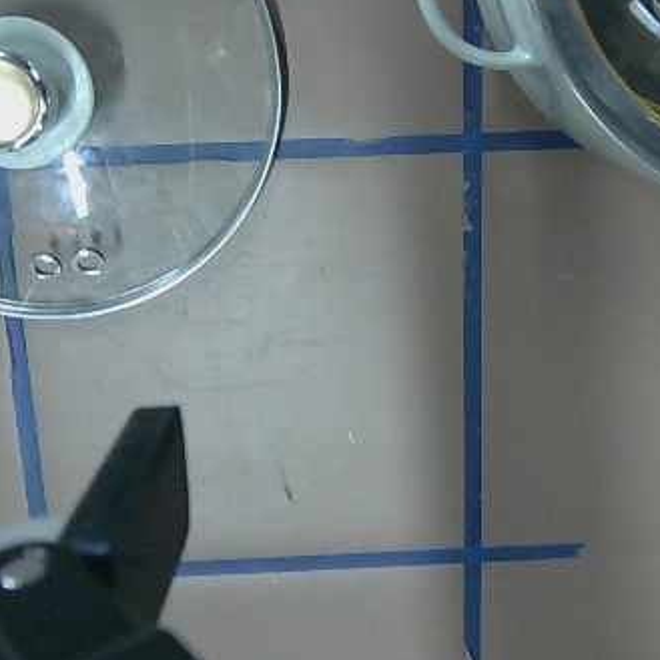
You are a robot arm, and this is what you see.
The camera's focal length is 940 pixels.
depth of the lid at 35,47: 41.5 cm
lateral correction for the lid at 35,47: left 17.8 cm
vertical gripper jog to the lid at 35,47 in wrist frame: up 5.1 cm
